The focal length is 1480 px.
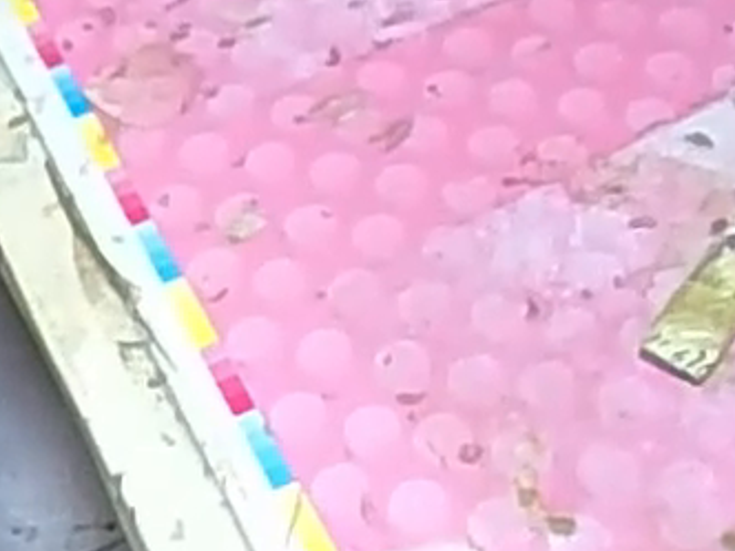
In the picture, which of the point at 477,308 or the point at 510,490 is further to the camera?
the point at 477,308

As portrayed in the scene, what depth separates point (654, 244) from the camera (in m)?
0.32

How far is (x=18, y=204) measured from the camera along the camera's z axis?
0.35 meters

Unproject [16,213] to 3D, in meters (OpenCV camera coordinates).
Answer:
(-0.082, -0.014, 0.347)

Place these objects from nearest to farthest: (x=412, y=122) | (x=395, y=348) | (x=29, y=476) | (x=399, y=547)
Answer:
(x=399, y=547) → (x=395, y=348) → (x=412, y=122) → (x=29, y=476)

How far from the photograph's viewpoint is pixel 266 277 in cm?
32.4

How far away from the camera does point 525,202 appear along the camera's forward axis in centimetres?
33.0

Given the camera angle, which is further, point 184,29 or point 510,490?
point 184,29

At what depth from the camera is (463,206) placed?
1.084ft

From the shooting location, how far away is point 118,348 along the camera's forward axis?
31.4cm

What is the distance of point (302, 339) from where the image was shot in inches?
12.22

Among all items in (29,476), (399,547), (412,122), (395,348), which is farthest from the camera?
(29,476)

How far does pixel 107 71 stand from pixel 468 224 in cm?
10.6

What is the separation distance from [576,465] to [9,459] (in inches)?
38.85

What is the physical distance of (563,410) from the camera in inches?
11.48

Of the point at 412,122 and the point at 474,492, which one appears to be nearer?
the point at 474,492

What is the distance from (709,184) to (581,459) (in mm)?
81

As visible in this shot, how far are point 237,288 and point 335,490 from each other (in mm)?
57

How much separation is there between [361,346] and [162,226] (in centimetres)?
5.9

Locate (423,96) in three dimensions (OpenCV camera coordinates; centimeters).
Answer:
(1.4, -4.3, 35.6)

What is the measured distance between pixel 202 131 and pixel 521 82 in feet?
0.25

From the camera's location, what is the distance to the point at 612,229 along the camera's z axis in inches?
12.75

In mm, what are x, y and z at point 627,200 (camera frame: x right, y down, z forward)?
(58, -17, 329)
